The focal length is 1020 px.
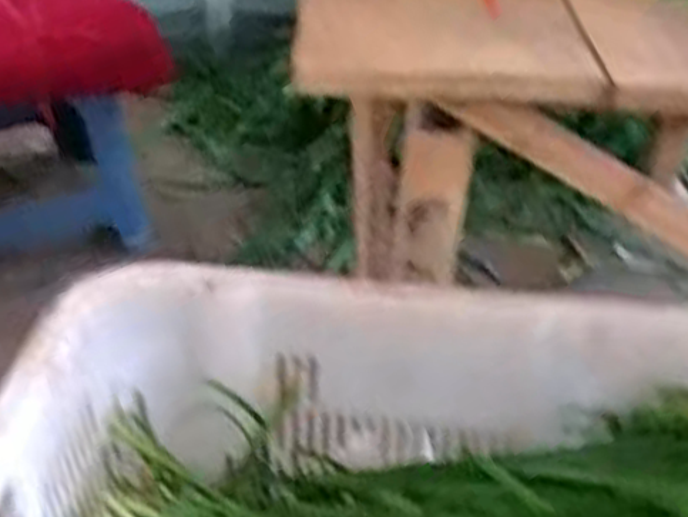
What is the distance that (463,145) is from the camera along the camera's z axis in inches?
31.53

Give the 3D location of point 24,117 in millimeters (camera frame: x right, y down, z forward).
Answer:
(-474, -209, 1506)

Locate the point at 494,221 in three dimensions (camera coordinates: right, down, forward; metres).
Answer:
(0.225, -0.055, 1.544)

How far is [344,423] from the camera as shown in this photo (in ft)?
2.437

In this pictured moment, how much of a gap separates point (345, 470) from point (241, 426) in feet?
0.280

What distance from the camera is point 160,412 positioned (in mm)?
724

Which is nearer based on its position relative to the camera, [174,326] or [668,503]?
[668,503]

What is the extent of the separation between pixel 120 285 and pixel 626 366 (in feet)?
1.130

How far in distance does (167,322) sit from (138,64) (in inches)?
31.17

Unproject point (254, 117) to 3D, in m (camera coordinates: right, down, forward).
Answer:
(-0.149, -0.233, 1.693)

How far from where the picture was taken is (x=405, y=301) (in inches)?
28.00

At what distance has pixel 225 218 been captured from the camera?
1583 millimetres

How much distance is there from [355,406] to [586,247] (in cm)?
74.1

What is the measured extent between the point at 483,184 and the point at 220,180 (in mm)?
419

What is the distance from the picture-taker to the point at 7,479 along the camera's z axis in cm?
56.6

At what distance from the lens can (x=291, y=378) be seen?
0.710 metres

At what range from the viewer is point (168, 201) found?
62.31 inches

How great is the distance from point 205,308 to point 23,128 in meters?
0.960

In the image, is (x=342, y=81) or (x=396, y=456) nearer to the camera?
(x=342, y=81)

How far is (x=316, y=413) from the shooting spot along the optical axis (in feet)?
2.419
